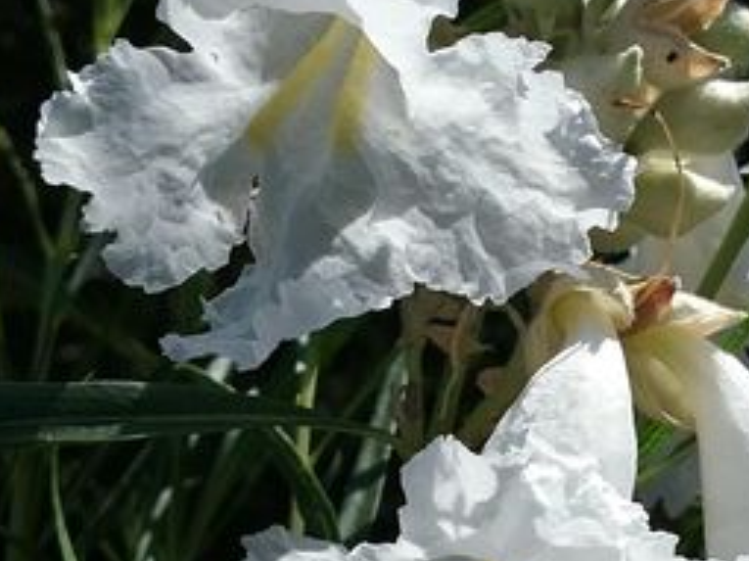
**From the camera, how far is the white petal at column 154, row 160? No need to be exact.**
12 in

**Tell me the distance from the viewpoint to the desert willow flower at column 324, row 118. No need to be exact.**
12 in

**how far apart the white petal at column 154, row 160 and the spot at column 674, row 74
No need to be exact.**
2 in

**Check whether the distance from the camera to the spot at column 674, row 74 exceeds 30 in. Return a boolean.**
False

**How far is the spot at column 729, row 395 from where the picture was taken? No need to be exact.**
12 in

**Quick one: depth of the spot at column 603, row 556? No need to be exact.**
11 in

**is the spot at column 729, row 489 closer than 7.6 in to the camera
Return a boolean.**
False

